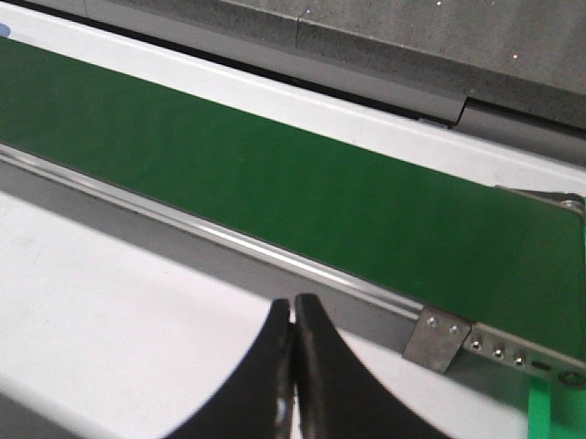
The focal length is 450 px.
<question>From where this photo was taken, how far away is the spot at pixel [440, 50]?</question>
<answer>About 18.3 inches from the camera.</answer>
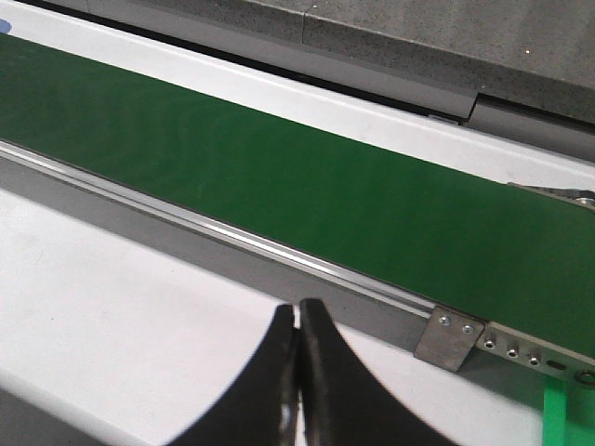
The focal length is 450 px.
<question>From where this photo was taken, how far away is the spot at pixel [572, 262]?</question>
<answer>About 12.7 inches from the camera.</answer>
